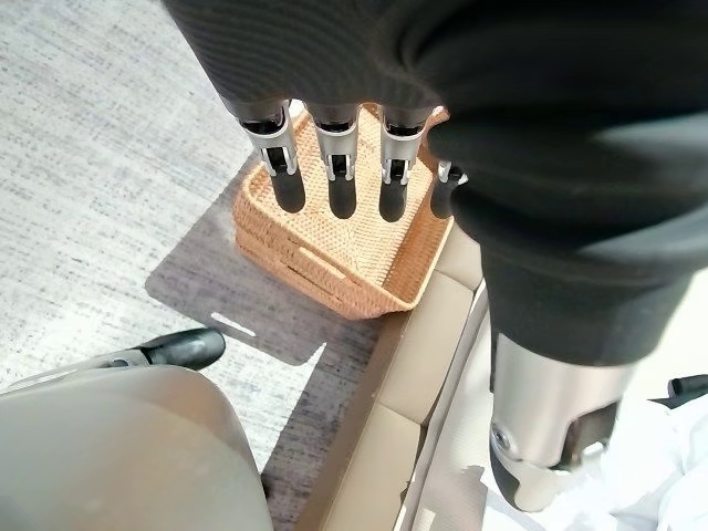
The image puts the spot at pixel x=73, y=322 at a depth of 20 inches.
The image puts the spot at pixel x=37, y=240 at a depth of 20 inches.
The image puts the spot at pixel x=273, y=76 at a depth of 3 inches.
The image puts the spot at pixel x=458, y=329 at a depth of 19 inches.
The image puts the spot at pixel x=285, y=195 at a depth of 7 inches.
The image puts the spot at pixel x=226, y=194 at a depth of 24 inches.
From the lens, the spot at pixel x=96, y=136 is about 21 inches away.
